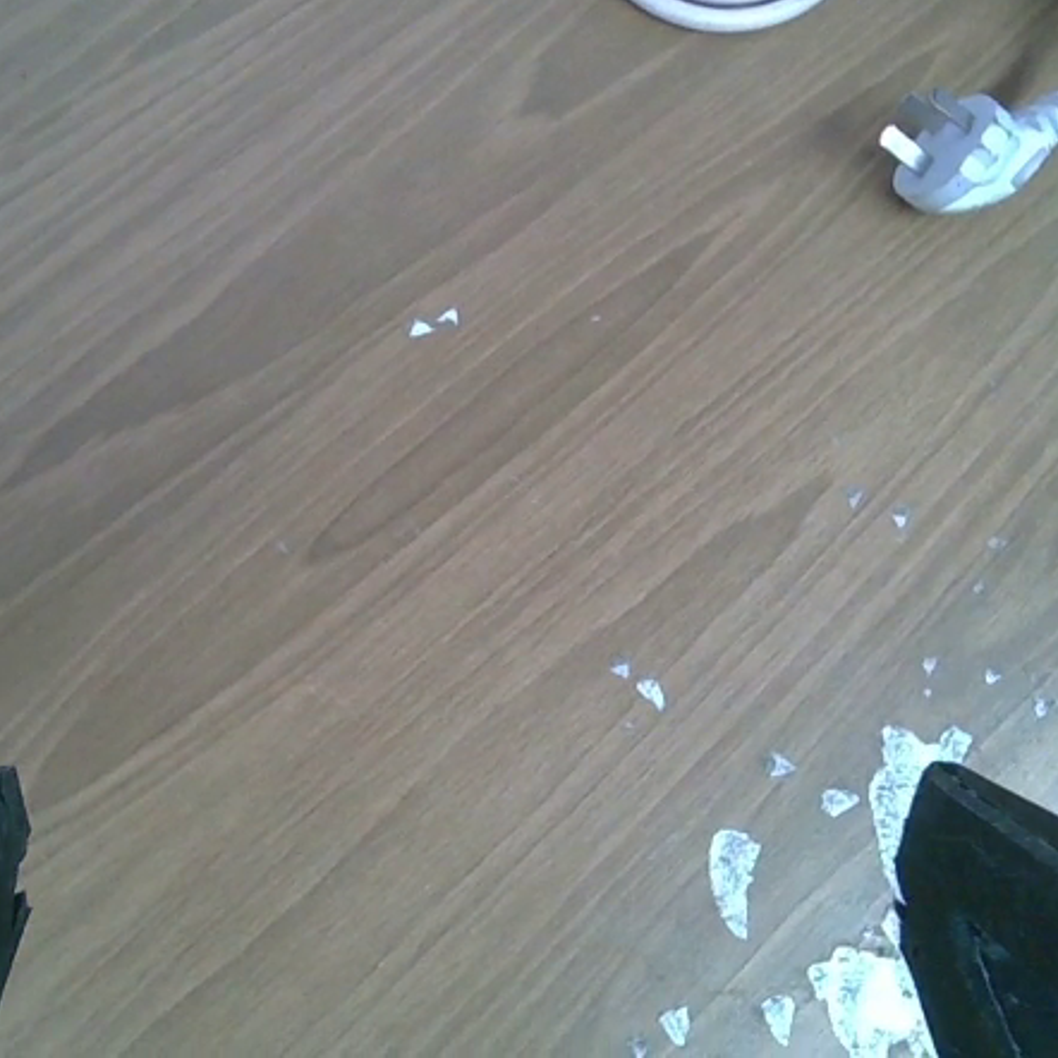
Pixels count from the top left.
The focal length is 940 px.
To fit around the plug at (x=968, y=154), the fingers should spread 0.032 meters.
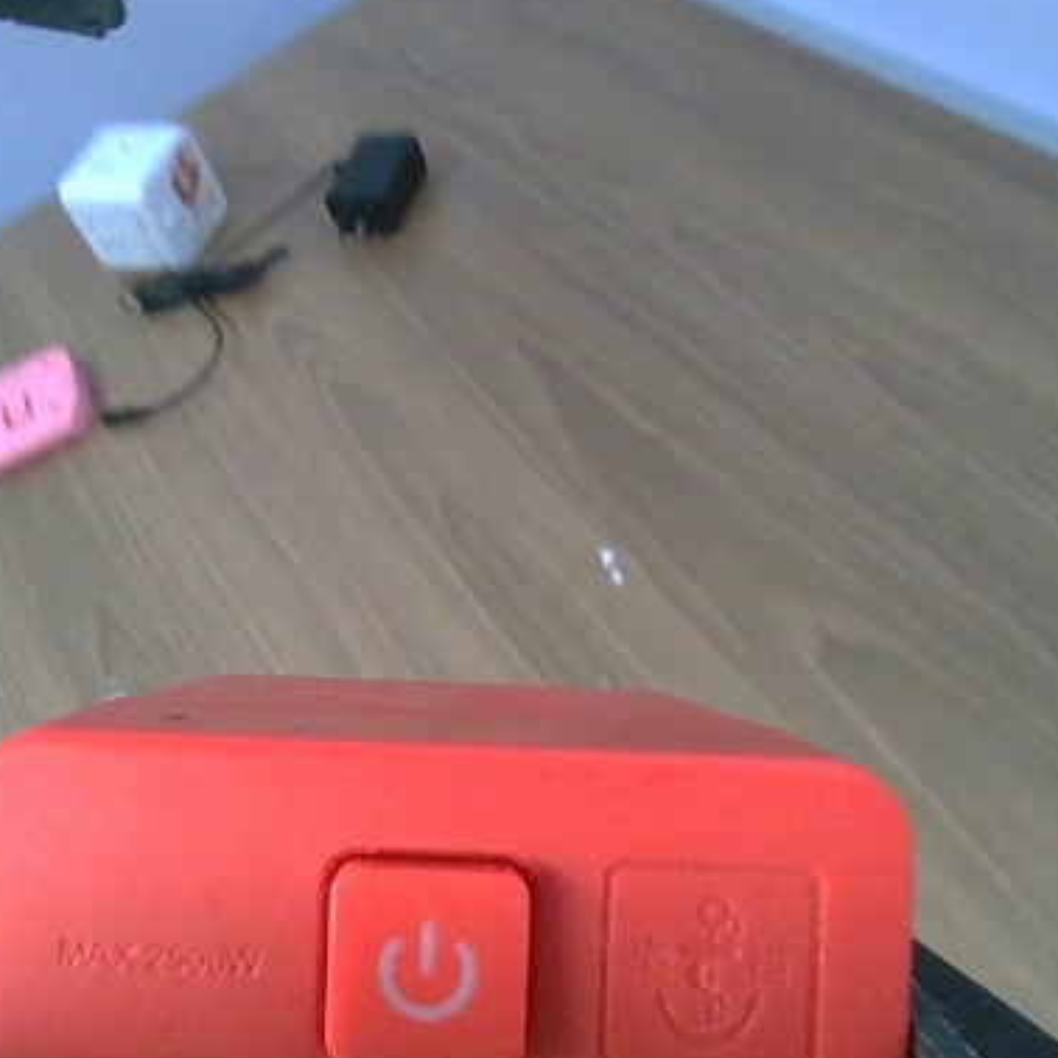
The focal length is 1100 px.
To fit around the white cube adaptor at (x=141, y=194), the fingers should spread 0.076 meters.
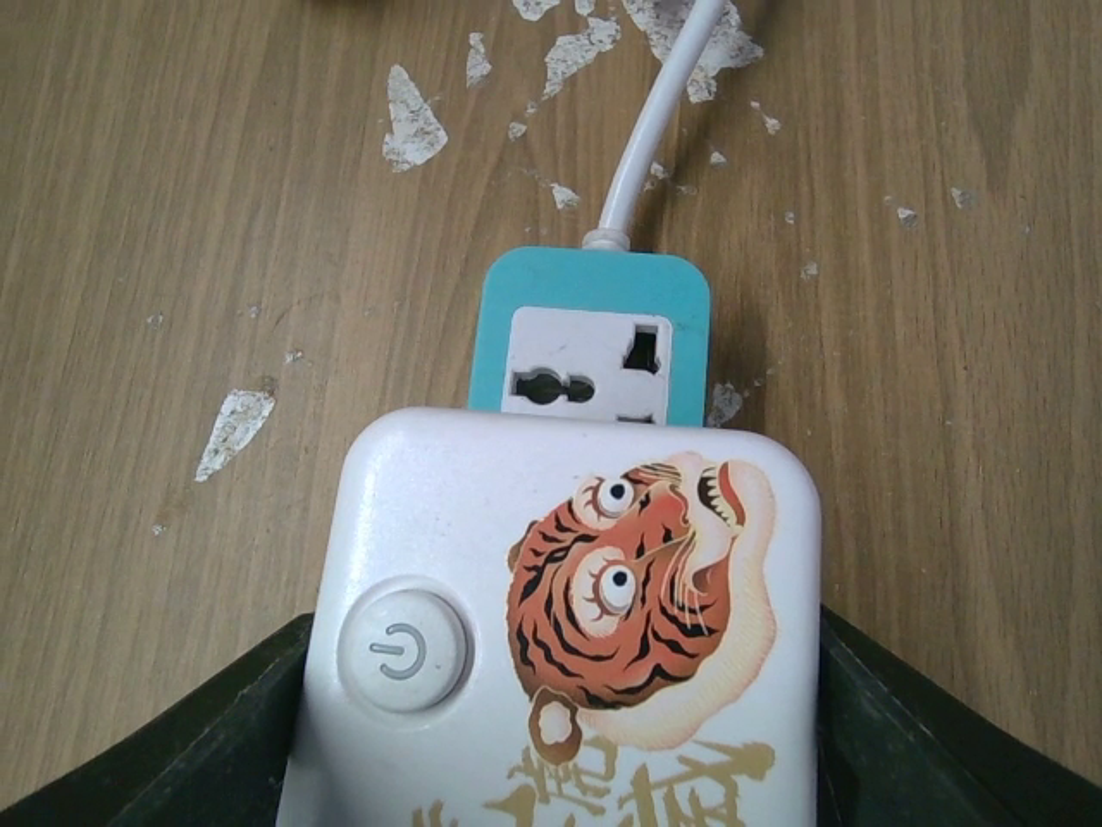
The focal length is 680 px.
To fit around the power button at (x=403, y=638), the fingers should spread 0.014 meters.
